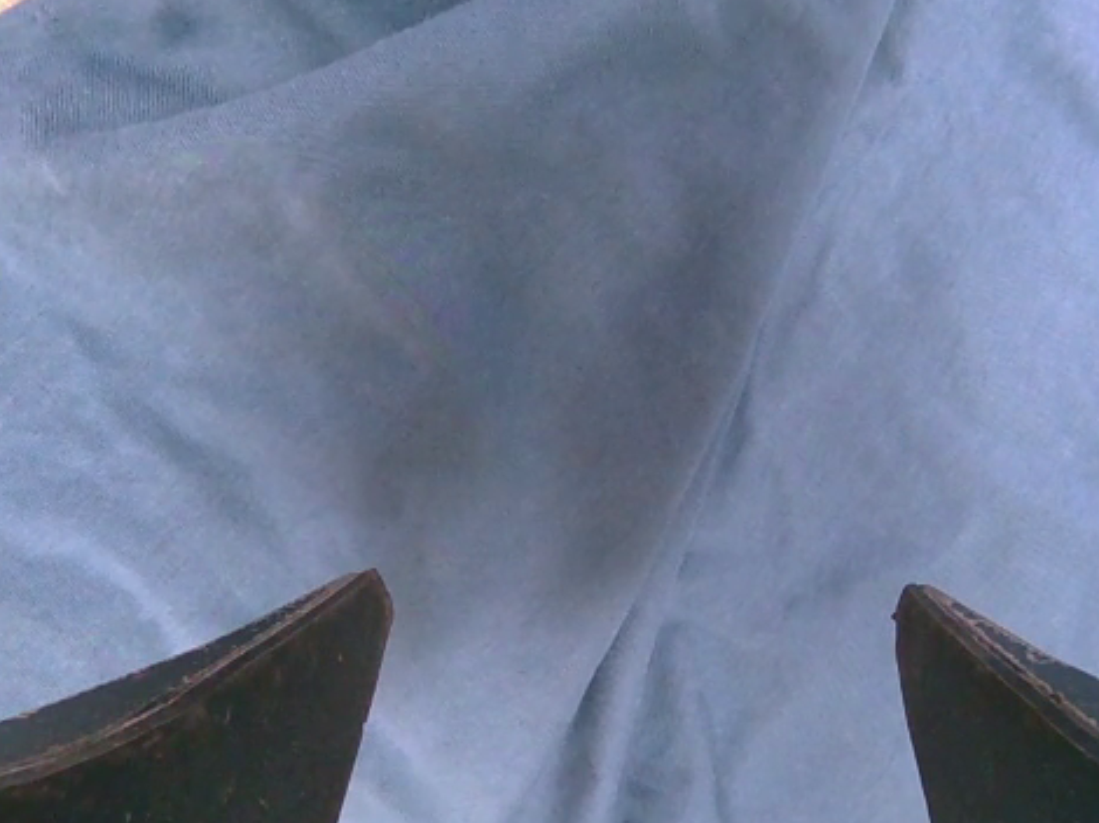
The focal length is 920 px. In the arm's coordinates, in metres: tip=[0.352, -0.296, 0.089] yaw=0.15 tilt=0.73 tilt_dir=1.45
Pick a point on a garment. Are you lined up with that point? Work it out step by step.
Garment: at (662, 293)
Going straight down, the gripper lands at: (582, 518)
Offset right in the picture ≈ 0.019 m
Offset up in the picture ≈ 0.051 m
Picture right, in the arm's axes = (cos(yaw), sin(yaw)) = (cos(0.15), sin(0.15)) = (0.989, 0.149)
Picture up, in the arm's axes = (-sin(yaw), cos(yaw)) = (-0.149, 0.989)
Move = offset right × picture right + offset up × picture up = 0.019 × (0.989, 0.149) + 0.051 × (-0.149, 0.989) = (0.011, 0.053) m
Target = tip + move = (0.352, -0.296) + (0.011, 0.053) = (0.363, -0.243) m
Distance to move = √(0.011² + 0.053²) = 0.054 m
Lined up (within 0.02 m)? 0.054 ≥ 0.02, so no
